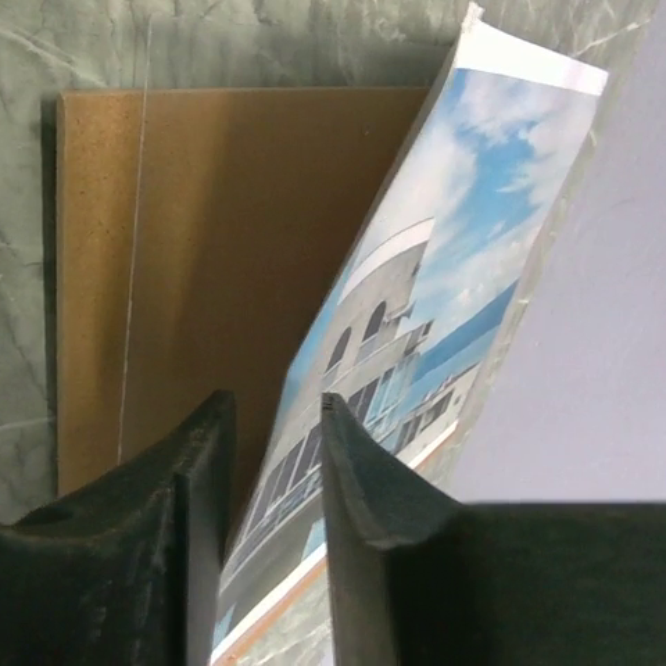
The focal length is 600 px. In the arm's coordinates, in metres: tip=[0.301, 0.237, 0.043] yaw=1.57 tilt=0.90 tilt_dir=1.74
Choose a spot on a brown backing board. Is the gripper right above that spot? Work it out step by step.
Brown backing board: pixel (255, 165)
Where the gripper would land: (185, 348)
Gap right in the picture ≈ 0.031 m
Gap up in the picture ≈ 0.042 m
Picture right, in the arm's axes = (cos(yaw), sin(yaw)) = (cos(1.57), sin(1.57)) = (0.001, 1.000)
Picture up, in the arm's axes = (-sin(yaw), cos(yaw)) = (-1.000, 0.001)
Move = gap right × picture right + gap up × picture up = 0.031 × (0.001, 1.000) + 0.042 × (-1.000, 0.001) = (-0.042, 0.031) m
Goal = tip + move = (0.301, 0.237) + (-0.042, 0.031) = (0.259, 0.268) m
Length of the move = √((-0.042)² + 0.031²) = 0.052 m
Lined up (within 0.02 m)? 0.052 ≥ 0.02, so no
